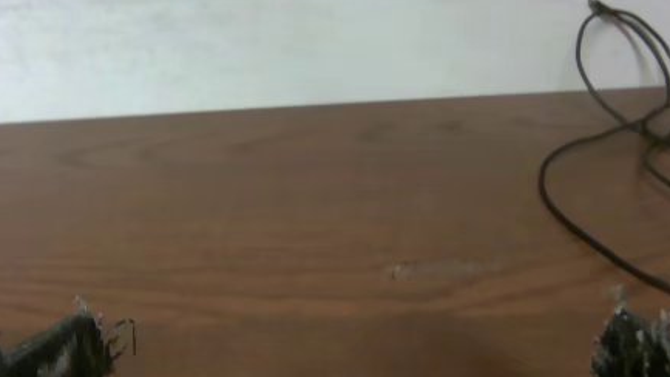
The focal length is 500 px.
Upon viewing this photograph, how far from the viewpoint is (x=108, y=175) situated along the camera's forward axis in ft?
1.677

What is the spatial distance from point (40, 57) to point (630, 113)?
680 mm

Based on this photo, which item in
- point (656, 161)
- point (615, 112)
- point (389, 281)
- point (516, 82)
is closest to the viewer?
point (389, 281)

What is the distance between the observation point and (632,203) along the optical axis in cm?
40.2

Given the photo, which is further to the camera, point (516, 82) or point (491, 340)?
point (516, 82)

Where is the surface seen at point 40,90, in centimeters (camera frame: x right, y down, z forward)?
(-36.6, -12.2, 62.1)

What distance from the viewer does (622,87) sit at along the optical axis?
59.3 cm

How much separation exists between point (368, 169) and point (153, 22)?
12.19 inches

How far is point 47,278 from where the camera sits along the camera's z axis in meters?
0.381

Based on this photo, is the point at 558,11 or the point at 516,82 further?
the point at 516,82

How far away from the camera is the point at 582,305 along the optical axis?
1.038 feet

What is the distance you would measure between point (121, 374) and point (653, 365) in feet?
0.975

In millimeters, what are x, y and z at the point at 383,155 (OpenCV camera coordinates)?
(49, -33, 502)

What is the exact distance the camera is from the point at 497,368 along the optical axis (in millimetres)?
283

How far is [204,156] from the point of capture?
52.8 cm

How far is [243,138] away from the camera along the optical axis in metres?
0.556

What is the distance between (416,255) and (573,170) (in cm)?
18.6

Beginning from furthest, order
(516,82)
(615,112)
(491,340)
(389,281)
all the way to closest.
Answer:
(516,82) > (615,112) > (389,281) > (491,340)

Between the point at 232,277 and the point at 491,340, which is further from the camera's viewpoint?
the point at 232,277

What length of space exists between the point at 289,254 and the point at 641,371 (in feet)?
1.029

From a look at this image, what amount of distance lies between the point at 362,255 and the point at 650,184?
0.851ft

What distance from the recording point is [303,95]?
24.09 inches

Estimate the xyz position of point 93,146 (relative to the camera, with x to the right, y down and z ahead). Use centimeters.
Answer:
(-27.5, -4.9, 57.0)
